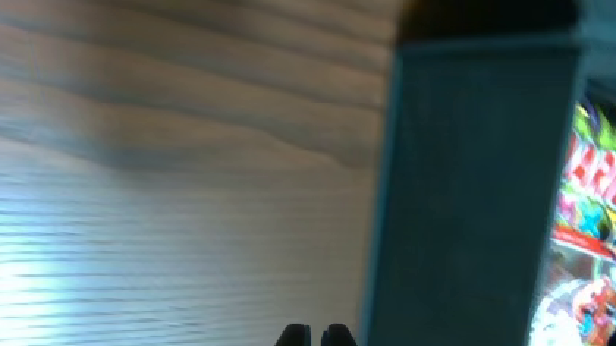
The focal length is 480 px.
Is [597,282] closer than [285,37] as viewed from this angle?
No

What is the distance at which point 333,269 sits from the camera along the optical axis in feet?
0.64

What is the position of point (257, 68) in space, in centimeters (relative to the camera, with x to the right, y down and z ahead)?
(-1.7, -3.6, 16.5)

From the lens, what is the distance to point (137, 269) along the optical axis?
0.16 metres

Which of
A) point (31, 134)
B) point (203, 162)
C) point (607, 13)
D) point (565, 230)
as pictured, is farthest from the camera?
point (565, 230)

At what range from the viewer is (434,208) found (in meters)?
0.16

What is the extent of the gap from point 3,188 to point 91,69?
44 mm

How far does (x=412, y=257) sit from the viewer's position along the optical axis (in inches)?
6.88

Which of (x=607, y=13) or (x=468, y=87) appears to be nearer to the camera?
(x=607, y=13)

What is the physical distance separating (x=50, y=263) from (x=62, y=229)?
1.2 centimetres

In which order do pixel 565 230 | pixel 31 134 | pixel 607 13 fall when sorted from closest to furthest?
pixel 607 13 → pixel 31 134 → pixel 565 230

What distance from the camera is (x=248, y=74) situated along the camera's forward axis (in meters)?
0.16

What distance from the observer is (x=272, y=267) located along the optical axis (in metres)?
0.18

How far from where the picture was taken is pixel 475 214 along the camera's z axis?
0.15m

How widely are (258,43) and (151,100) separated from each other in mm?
41

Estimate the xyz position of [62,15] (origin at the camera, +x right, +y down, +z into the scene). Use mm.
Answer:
(-72, -46, 139)

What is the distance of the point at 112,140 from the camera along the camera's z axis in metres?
0.15

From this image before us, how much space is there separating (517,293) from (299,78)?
9.9 centimetres

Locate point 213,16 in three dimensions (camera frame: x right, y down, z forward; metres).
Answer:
(-0.031, -0.051, 0.156)

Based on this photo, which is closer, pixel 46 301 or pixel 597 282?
pixel 46 301

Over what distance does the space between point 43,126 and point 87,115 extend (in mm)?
13

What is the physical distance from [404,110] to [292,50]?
0.05 metres

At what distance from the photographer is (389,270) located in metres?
0.19
